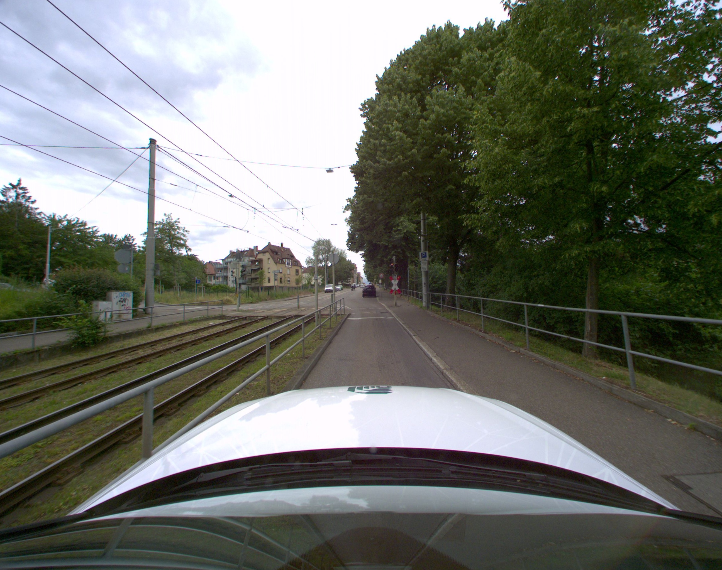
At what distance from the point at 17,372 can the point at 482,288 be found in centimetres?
1307

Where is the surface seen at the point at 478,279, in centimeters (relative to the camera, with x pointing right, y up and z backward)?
(480, 19, -1156)

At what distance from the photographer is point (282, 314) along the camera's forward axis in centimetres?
1756

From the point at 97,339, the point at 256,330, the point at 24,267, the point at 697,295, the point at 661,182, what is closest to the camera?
the point at 697,295

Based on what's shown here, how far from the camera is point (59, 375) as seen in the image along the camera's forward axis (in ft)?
22.1

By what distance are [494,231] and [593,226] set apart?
204cm

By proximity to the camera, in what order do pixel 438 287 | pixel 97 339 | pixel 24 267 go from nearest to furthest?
pixel 97 339, pixel 438 287, pixel 24 267

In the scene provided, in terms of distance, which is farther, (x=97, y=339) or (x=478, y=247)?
(x=478, y=247)

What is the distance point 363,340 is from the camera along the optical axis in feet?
25.2

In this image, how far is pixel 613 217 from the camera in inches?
184

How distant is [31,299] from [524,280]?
18697 mm

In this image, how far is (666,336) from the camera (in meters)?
6.67

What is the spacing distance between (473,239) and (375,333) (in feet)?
25.2

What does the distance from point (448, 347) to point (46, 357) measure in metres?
11.3

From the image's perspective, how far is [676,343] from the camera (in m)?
6.05

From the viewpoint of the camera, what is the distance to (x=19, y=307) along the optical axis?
33.6 ft

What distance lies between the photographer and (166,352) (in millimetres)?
8466

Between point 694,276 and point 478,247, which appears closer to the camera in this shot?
point 694,276

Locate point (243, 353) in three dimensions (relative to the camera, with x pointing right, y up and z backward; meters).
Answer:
(-3.82, -2.13, -8.39)

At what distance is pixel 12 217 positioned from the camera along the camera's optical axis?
36.1 metres

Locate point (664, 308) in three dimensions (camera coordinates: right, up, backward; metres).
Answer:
(7.56, -0.64, -6.84)

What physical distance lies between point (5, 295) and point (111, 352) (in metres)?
6.34

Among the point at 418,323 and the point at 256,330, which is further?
the point at 256,330
